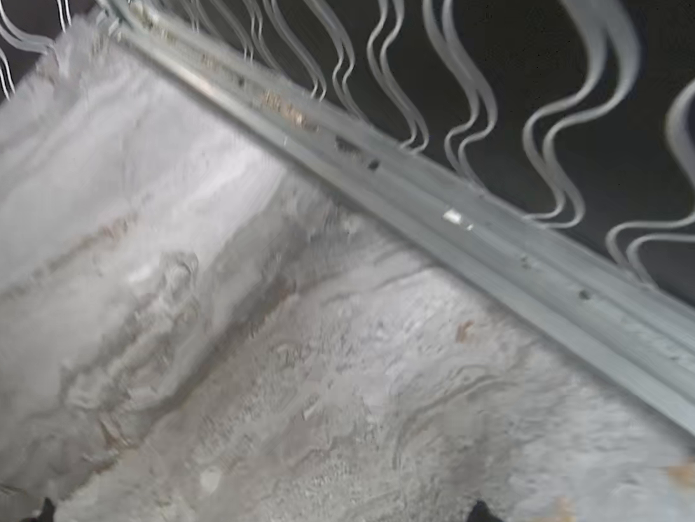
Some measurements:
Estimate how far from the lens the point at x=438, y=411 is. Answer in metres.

0.168 m

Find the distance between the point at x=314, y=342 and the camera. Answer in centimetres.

18.9 cm

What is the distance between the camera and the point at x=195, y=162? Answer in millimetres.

253 mm

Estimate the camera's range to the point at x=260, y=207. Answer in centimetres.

22.7 cm

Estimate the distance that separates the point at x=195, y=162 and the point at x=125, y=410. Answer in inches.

5.5 in

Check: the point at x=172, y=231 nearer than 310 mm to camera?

yes

